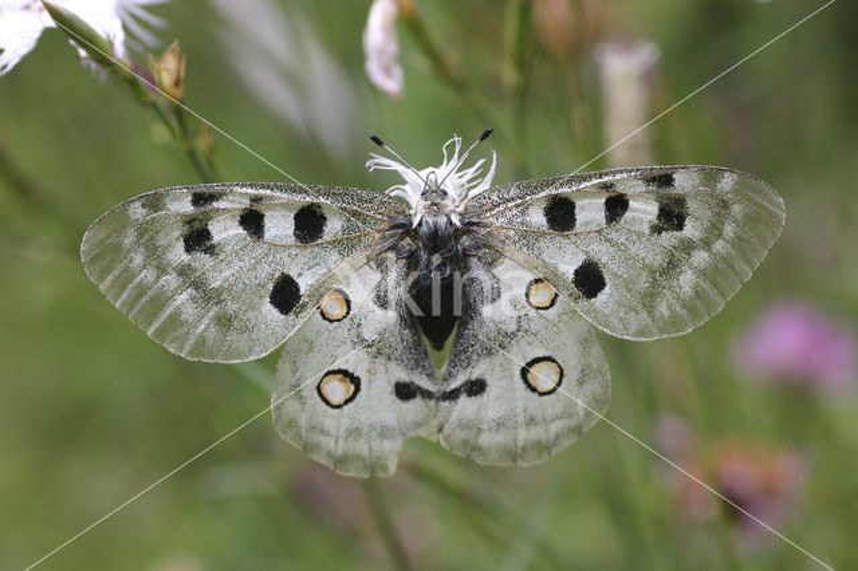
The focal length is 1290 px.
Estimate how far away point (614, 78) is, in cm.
16.7
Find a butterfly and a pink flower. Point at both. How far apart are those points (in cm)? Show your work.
Butterfly: pixel (435, 291), depth ≈ 13.8 cm
Pink flower: pixel (732, 480), depth ≈ 17.6 cm
Gap across the image ≈ 4.8 cm
Depth gap = 17.6 - 13.8 = 3.8 cm
Distance = sqrt(gap across the image^2 + depth gap^2) = sqrt(4.8^2 + 3.8^2) = 6.1 cm
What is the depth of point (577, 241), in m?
0.133
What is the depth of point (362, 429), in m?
0.134
